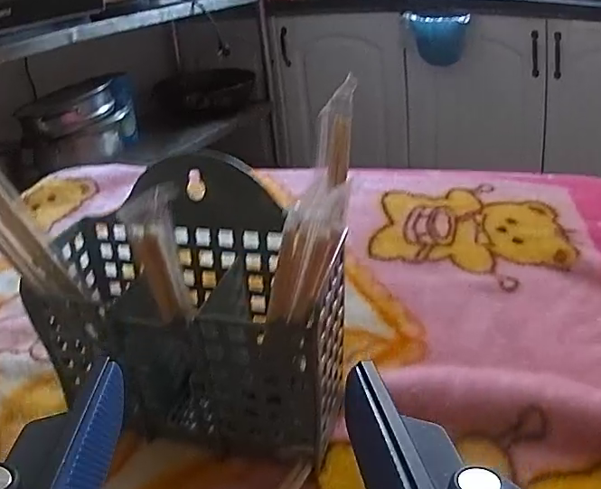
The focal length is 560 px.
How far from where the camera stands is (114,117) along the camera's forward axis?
1.11 metres

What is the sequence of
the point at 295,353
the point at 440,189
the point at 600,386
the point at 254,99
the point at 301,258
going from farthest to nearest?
the point at 254,99 > the point at 440,189 > the point at 600,386 > the point at 295,353 > the point at 301,258

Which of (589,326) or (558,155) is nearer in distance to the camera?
(589,326)

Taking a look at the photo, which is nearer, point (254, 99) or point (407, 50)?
point (407, 50)

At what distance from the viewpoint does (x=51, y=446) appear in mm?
86

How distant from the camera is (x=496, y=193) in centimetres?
61.6

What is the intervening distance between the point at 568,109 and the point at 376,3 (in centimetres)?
61.0

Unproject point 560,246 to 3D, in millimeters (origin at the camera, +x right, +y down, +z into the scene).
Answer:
(251, 2, 493)

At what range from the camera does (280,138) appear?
70.72 inches

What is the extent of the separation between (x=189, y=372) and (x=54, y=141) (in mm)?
937

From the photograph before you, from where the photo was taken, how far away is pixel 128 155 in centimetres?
129.2

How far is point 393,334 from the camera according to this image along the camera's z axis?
40.5cm

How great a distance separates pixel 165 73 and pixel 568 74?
1270mm

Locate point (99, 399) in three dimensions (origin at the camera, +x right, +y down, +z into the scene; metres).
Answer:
(-0.040, 0.031, 0.103)

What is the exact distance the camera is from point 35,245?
11.33 inches

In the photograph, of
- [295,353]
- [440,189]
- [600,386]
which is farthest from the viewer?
[440,189]

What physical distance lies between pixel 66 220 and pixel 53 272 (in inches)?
15.05

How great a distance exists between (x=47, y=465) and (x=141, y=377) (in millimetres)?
227

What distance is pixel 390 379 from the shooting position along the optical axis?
0.35 m

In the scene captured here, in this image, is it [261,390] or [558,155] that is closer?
[261,390]

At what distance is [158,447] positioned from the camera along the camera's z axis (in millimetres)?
318

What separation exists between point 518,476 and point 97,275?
29.1 cm

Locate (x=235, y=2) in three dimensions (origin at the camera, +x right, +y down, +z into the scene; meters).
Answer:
(-0.170, -0.678, 1.445)
